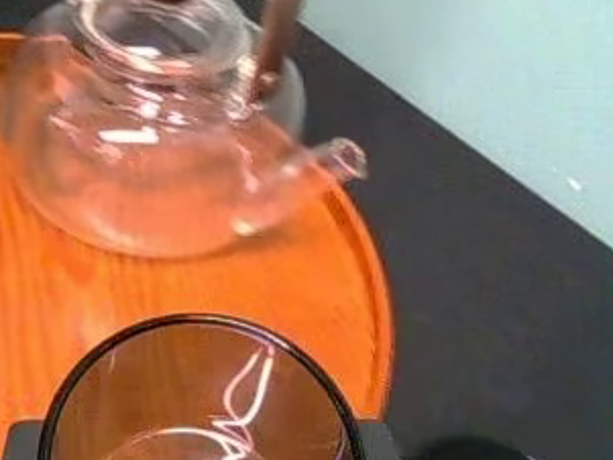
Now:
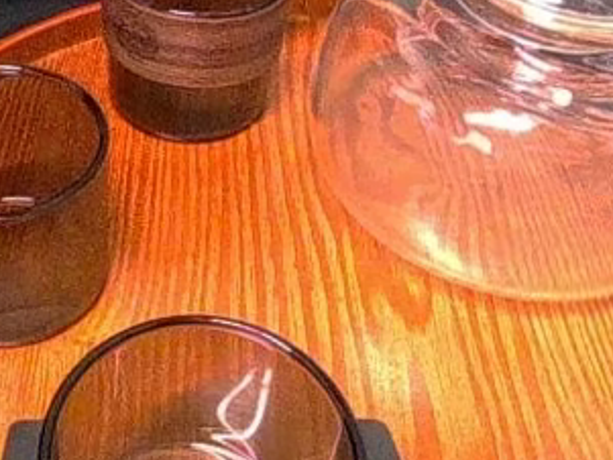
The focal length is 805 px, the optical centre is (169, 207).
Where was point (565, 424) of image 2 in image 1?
hidden
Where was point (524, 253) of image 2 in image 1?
[149, 224]
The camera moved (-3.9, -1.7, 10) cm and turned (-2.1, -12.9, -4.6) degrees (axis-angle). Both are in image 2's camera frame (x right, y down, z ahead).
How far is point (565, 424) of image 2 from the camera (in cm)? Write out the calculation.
In image 1: hidden, so can't triangulate
Estimated depth ~ 23.5 cm
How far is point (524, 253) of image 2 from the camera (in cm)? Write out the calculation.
In image 1: (149, 224)
Lens distortion: small
With the camera's turn undone = (149, 224) rotated by (2.1, 12.9, 4.6) degrees = (332, 200)
Shift in x = 332 - 524 = -192 px
Pixels from centre = 332 - 169 = 163 px
Depth = (focal length * move right - pixels from centre * move ahead) / shift = (805 * (-3.9) - 163 * 10) / (-192) = (-3139.5 - 1630) / (-192) = -4769.5 / (-192) = 24.8 cm
